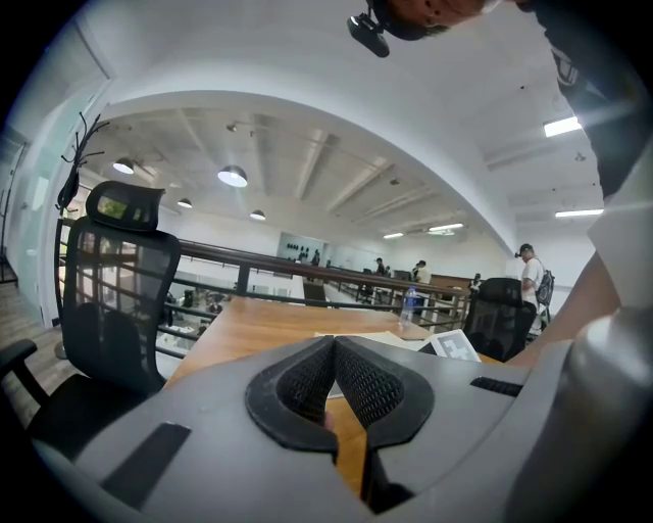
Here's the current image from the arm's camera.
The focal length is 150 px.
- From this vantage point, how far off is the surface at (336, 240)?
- 258.9 in
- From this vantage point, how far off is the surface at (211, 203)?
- 197.6 in
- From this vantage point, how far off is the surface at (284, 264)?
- 36.5 in
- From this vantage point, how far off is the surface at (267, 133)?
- 114.3 in
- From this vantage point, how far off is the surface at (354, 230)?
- 260.0 in
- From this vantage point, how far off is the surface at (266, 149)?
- 138.0 in
